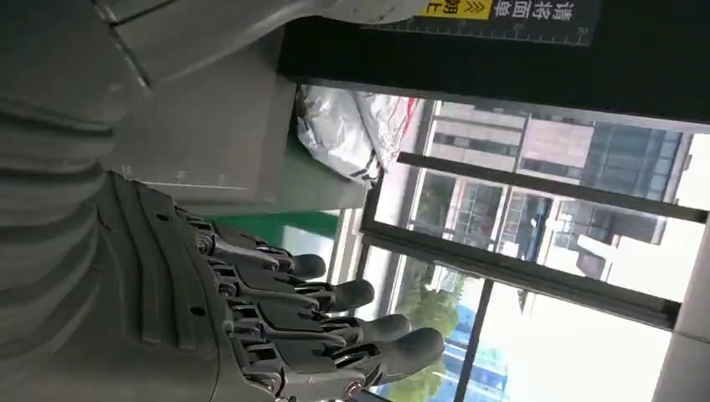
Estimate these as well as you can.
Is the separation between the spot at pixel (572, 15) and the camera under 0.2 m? No.
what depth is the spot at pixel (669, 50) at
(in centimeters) 26.3 cm.
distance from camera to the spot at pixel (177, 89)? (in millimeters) 282 mm.
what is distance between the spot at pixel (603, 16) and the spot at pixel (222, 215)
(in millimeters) 365 mm.
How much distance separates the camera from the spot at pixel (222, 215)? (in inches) 14.0 in.
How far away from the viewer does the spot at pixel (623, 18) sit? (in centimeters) 27.0 cm.
